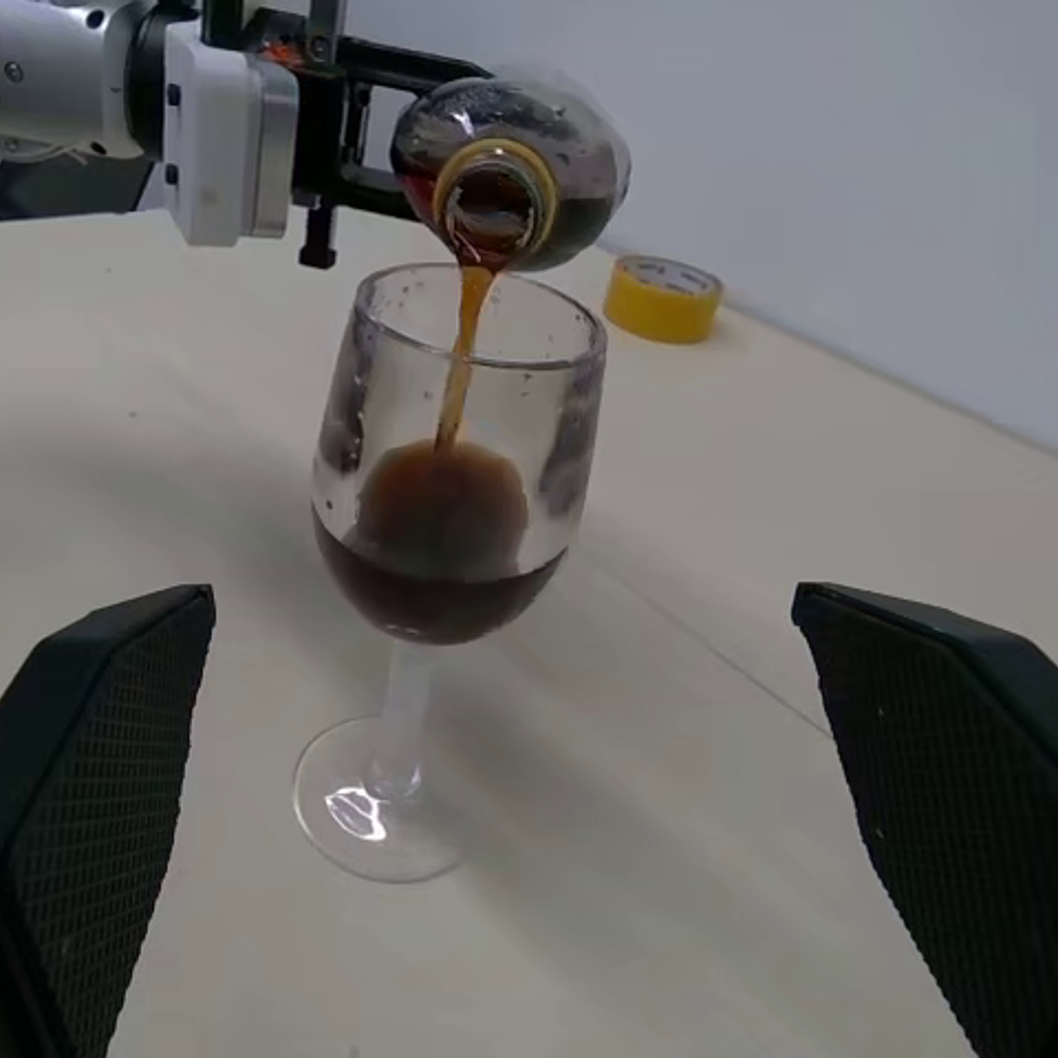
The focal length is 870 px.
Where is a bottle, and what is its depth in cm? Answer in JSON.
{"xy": [512, 166], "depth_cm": 21.0}
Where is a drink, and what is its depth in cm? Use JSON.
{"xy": [424, 563], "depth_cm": 20.8}
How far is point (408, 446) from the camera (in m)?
0.20
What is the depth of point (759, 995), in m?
0.26
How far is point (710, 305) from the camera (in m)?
0.66
